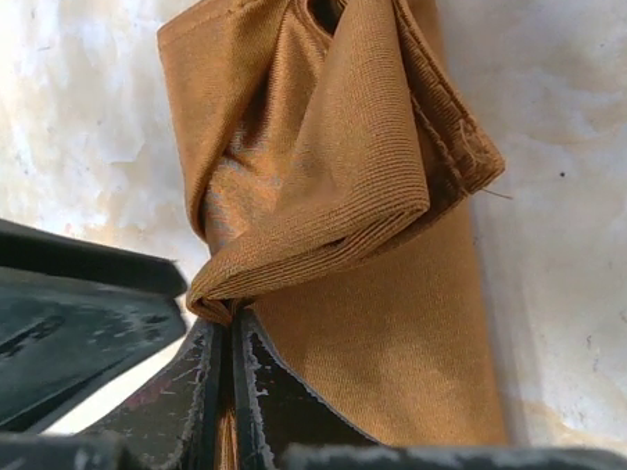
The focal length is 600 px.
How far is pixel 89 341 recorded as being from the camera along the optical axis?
163 mm

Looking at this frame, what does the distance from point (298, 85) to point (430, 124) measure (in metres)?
0.042

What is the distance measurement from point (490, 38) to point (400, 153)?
0.041 metres

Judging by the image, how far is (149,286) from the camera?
0.605 feet

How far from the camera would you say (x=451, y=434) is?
16.1 centimetres

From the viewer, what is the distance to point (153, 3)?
20.5 centimetres

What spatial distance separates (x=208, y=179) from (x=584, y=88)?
0.103m

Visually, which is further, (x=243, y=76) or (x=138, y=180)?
(x=138, y=180)

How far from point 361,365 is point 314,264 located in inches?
1.89

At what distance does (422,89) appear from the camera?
135mm

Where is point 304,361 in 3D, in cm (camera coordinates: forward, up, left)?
(16.1, -3.4, 0.3)

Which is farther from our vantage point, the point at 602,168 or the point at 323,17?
the point at 323,17

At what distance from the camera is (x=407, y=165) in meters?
0.123

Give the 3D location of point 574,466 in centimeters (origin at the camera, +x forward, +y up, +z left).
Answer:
(3.4, -1.3, -1.4)

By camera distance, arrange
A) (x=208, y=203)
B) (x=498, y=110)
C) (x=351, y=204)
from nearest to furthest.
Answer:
(x=351, y=204) < (x=498, y=110) < (x=208, y=203)

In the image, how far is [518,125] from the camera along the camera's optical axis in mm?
143

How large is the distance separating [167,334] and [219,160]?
5.4 centimetres

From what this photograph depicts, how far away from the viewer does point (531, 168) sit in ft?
0.470

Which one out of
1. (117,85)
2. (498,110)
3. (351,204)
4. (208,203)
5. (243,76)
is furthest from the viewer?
(117,85)

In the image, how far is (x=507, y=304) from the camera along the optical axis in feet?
0.511

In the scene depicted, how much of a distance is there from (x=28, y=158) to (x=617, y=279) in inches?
10.39

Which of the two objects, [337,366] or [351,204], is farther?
[337,366]

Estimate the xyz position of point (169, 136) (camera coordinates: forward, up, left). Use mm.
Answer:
(218, 37, 54)
